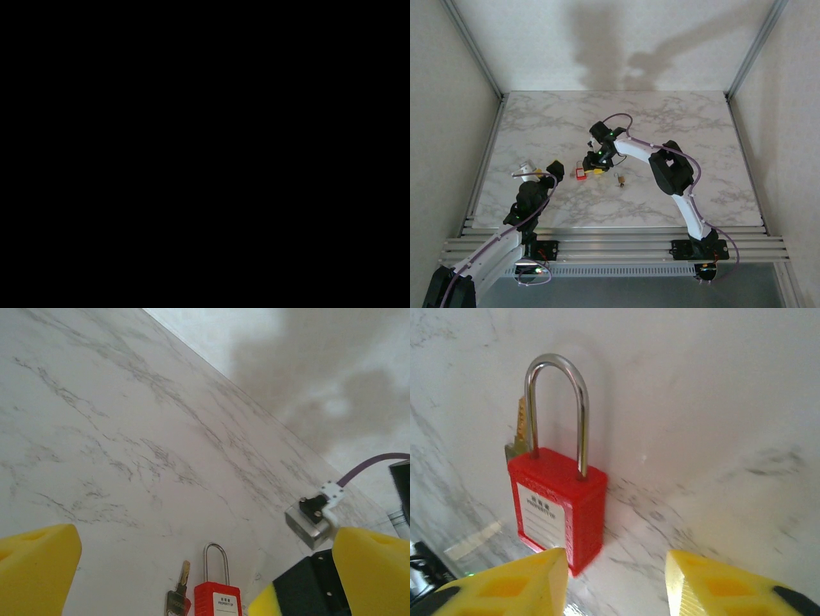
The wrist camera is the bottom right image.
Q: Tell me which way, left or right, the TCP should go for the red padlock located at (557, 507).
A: left
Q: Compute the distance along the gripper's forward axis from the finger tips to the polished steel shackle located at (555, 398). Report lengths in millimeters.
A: 34
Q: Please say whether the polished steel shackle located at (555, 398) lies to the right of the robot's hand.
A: no
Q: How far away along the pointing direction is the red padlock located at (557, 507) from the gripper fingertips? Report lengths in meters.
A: 0.01
